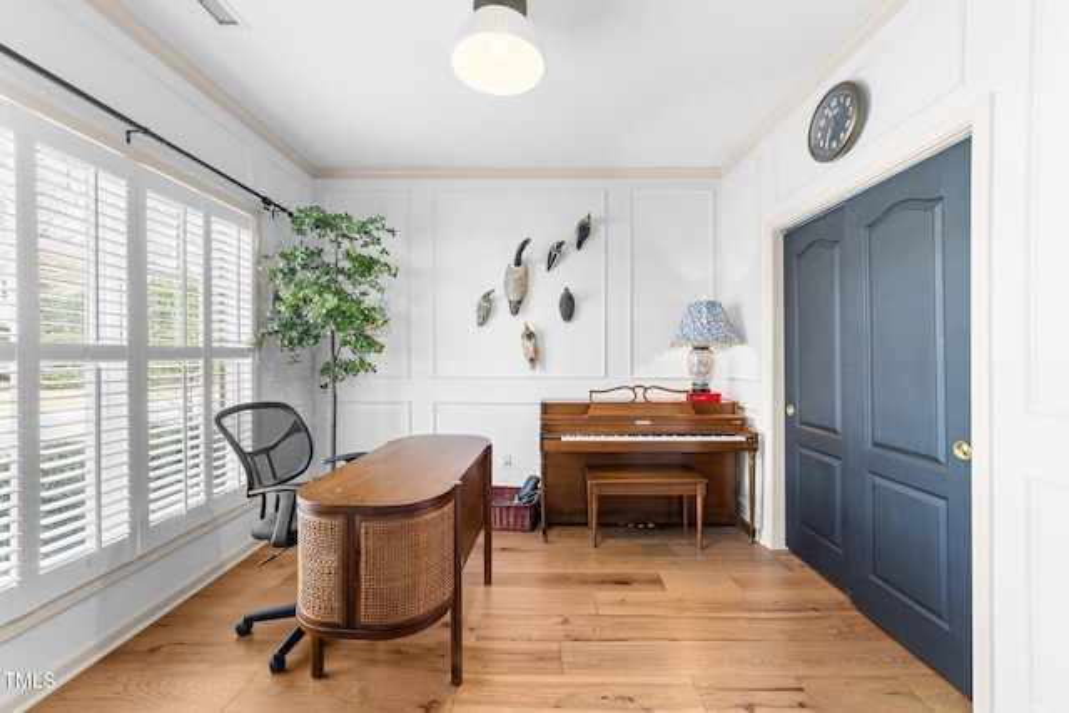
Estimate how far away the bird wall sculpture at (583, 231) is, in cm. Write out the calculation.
Edges: (586, 214), (581, 249)
True size ≈ 26.8 cm
Size in pixels = √((586 - 581)² + (249 - 214)²) = 35 px
Focal length ≈ 480 px
Distance = focal length × true size / size in pixels = 480 × 26.8 / 35 = 367.5 cm
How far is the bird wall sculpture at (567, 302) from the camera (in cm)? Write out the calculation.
Edges: (567, 287), (567, 322)
True size ≈ 26.9 cm
Size in pixels = 322 - 287 = 35 px
Distance = focal length × true size / size in pixels = 480 × 26.9 / 35 = 368.9 cm
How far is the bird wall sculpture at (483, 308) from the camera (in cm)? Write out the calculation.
Edges: (486, 290), (482, 327)
True size ≈ 28.8 cm
Size in pixels = √((486 - 482)² + (327 - 290)²) = 37 px
Distance = focal length × true size / size in pixels = 480 × 28.8 / 37 = 373.6 cm
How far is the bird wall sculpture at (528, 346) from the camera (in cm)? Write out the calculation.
Edges: (526, 323), (533, 370)
True size ≈ 36.2 cm
Size in pixels = √((533 - 526)² + (370 - 323)²) = 48 px
Distance = focal length × true size / size in pixels = 480 × 36.2 / 48 = 362.0 cm
